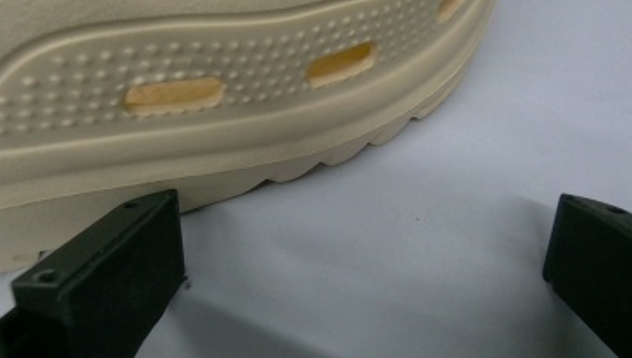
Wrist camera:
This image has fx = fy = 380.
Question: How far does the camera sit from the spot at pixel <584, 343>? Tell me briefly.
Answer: Maybe 0.110 m.

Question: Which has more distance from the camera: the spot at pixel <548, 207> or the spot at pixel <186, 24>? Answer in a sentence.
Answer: The spot at pixel <548, 207> is the more distant one.

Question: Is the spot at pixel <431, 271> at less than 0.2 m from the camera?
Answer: Yes

